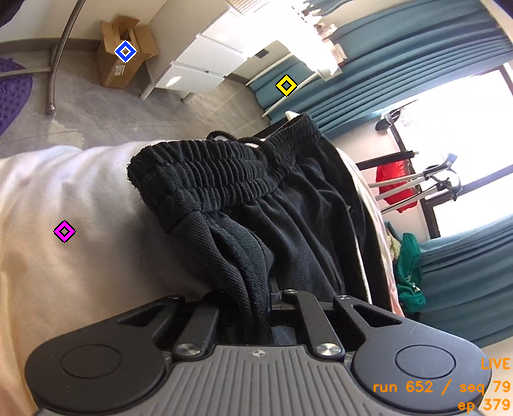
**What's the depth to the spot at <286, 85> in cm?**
The spot at <286, 85> has a depth from the camera of 178.9 centimetres.

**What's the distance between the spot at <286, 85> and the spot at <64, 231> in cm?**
The Euclidean distance from the spot at <286, 85> to the spot at <64, 231> measures 207.7 centimetres.

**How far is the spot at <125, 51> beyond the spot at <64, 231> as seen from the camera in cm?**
The distance from the camera to the spot at <125, 51> exceeds that to the spot at <64, 231> by 58.0 centimetres.

